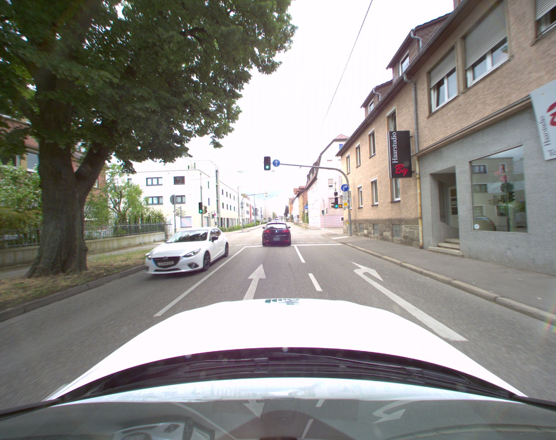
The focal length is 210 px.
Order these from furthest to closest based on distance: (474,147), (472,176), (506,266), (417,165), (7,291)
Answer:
1. (417,165)
2. (472,176)
3. (474,147)
4. (506,266)
5. (7,291)

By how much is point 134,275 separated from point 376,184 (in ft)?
43.3

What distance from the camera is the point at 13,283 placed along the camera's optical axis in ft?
16.7

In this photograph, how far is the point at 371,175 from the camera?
13.4 m

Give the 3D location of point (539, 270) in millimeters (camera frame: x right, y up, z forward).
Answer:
(5899, -1131, 4782)

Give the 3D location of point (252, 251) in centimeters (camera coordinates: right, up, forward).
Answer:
(-127, -156, 1060)

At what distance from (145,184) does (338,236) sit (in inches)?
1169

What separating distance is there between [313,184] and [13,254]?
1321 inches

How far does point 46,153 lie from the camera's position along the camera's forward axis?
577 cm

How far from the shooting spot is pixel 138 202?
63.7 feet

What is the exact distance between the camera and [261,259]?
27.7 feet

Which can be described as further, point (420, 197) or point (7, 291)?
point (420, 197)

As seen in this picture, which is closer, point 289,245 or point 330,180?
point 289,245

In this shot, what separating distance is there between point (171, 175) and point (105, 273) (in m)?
29.0

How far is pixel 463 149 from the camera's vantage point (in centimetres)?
661

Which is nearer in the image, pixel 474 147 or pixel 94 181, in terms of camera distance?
pixel 474 147

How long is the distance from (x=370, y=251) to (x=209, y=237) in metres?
6.89

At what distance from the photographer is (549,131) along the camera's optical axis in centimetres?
443

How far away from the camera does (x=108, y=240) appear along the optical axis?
1272 cm

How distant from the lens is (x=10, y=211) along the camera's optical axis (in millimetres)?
8147

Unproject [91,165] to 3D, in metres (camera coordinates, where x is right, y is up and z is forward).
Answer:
(-5.83, 1.67, 6.69)

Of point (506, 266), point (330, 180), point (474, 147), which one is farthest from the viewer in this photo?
point (330, 180)

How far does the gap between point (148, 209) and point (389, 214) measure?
20.4 m
